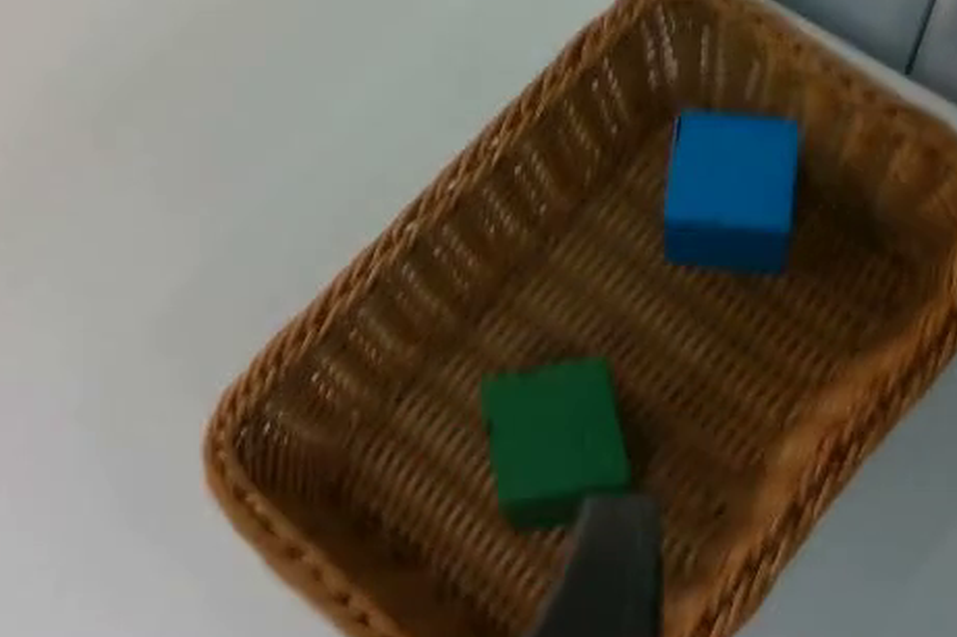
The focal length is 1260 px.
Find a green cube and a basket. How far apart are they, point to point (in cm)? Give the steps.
Green cube: pixel (555, 438), depth ~ 45.9 cm
Basket: pixel (380, 262), depth ~ 48.9 cm
Difference across the image ~ 9.3 cm
Depth difference = 48.9 - 45.9 = 3.0 cm
Distance = sqrt(difference across the image**2 + depth difference**2) = sqrt(9.3**2 + 3.0**2) = 9.8 cm
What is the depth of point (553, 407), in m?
0.46
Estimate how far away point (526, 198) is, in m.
0.53
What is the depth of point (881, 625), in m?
0.49
